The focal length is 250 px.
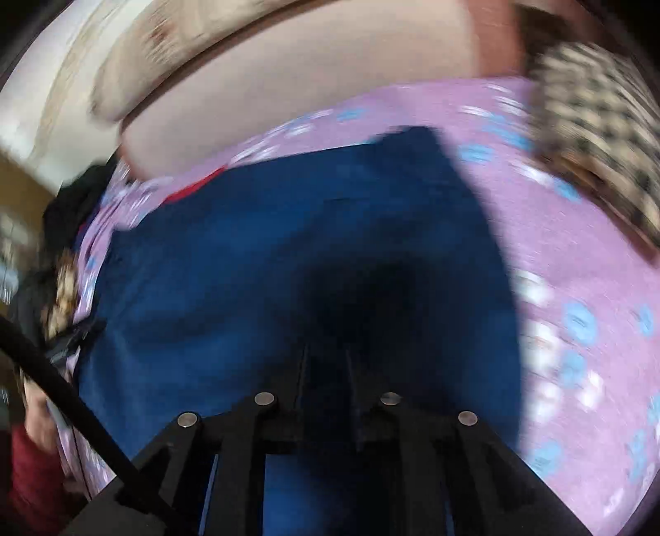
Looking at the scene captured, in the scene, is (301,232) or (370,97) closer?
(301,232)

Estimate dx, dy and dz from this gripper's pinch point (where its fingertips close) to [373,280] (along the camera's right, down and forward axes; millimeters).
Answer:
(26, -38, 12)

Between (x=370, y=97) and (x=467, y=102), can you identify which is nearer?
(x=467, y=102)

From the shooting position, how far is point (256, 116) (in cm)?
32.6

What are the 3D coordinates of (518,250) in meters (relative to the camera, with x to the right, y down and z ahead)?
(0.126, -0.022, 0.130)

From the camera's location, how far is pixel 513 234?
13.5 centimetres

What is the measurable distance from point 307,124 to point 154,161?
1.201ft

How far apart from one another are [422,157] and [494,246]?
0.10 m

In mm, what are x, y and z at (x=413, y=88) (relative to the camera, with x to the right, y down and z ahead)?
(112, -252, 241)

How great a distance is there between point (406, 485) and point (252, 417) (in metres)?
0.05

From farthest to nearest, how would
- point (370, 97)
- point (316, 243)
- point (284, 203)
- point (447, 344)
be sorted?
1. point (370, 97)
2. point (284, 203)
3. point (316, 243)
4. point (447, 344)

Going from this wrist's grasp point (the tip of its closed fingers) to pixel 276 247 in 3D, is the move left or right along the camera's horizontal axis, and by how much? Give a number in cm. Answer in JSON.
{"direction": "left", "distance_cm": 3.6}

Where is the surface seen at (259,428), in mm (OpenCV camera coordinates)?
(-20, 44, 67)

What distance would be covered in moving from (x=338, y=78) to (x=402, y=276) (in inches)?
12.18

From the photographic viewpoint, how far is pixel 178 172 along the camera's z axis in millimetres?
427

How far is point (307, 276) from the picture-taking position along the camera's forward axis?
155mm

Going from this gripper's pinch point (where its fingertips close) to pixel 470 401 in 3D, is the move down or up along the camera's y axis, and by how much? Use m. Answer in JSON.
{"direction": "down", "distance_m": 0.020}

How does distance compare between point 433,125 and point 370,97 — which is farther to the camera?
point 370,97

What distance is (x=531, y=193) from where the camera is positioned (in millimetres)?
136

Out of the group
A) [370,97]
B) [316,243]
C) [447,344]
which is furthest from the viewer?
[370,97]

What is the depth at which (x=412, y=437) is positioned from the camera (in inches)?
2.32

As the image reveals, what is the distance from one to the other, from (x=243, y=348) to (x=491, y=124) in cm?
29.4

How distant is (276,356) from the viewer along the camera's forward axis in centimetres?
13.9

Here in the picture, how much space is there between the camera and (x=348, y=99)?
0.29m

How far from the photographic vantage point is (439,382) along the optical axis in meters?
0.11

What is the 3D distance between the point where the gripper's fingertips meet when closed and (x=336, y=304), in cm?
2.8
